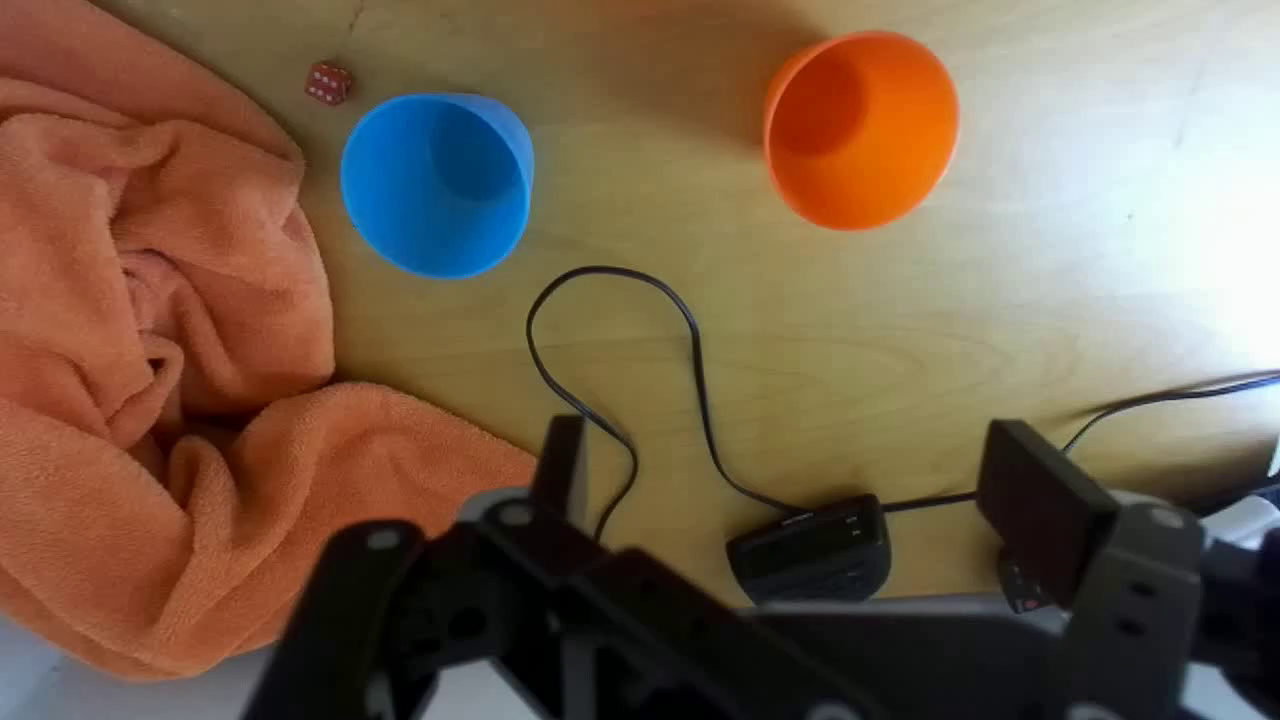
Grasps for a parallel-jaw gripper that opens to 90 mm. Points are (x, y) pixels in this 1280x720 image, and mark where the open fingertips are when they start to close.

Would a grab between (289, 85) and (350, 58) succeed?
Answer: No

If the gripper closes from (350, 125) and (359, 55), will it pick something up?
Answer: No

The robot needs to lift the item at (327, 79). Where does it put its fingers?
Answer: [[305, 124], [355, 28]]

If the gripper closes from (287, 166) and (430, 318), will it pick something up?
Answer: No

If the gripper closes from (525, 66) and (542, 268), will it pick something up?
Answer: No

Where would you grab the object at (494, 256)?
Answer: [[372, 93], [523, 250]]

